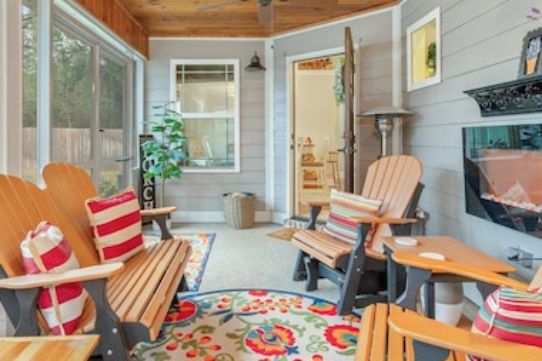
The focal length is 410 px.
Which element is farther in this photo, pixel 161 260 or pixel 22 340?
pixel 161 260

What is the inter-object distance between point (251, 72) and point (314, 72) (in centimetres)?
287

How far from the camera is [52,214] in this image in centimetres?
209

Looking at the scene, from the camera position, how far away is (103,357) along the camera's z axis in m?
1.62

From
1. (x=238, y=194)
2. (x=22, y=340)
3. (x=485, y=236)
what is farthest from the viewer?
(x=238, y=194)

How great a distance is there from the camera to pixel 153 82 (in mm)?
5930

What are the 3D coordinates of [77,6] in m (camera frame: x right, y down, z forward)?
(-1.68, -1.51, 3.44)

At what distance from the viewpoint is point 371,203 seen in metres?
3.15

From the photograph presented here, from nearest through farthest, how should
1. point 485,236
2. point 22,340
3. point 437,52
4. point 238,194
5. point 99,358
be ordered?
point 22,340 < point 99,358 < point 485,236 < point 437,52 < point 238,194

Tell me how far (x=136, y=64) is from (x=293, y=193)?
9.47 feet

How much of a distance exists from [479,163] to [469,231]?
0.58 metres

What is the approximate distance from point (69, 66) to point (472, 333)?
3.61 m

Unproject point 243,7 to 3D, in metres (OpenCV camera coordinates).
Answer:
(-0.34, -2.02, 4.75)

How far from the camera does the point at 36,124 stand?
2987 mm

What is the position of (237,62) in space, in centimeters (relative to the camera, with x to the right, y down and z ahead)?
(-51, -175, 600)

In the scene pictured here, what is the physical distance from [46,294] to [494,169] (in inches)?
106

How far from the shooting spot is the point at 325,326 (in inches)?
105

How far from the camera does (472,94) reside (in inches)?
114

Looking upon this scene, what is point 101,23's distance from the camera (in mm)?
4003

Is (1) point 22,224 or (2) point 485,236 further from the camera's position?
(2) point 485,236

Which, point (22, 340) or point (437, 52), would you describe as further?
point (437, 52)

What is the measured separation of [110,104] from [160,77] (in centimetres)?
133

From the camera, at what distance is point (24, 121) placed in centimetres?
275
